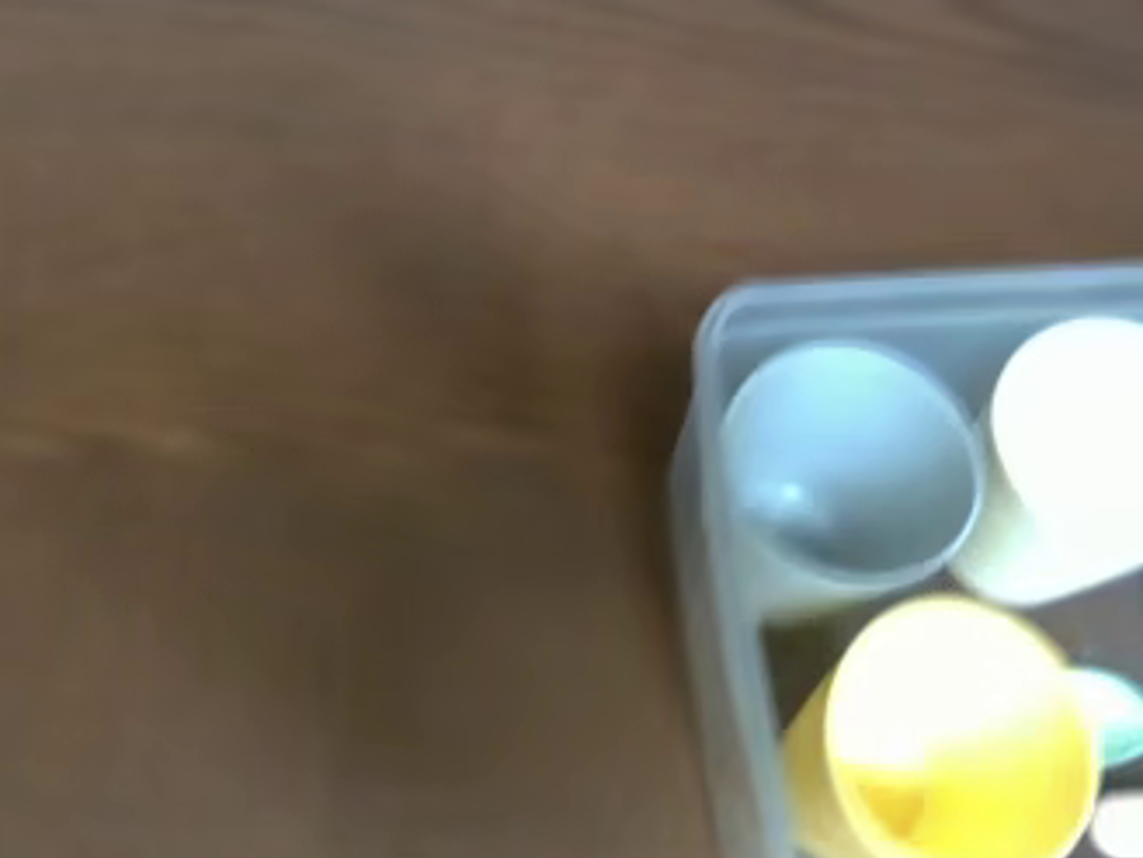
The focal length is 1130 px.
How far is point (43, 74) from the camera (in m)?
0.457
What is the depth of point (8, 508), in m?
0.398
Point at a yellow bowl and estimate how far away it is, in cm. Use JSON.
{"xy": [939, 752], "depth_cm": 33.7}
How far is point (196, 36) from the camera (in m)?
0.467
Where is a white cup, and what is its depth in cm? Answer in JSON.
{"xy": [1116, 408], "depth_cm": 33.7}
